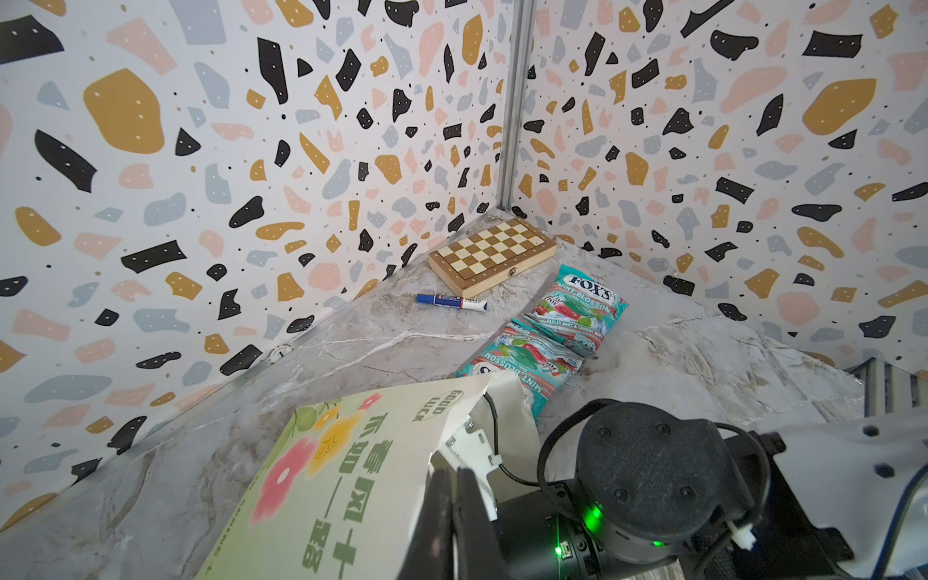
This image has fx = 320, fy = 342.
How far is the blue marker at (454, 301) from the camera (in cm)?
58.1
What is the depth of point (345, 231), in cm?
55.1
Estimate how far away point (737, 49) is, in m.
0.478
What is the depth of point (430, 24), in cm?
49.5
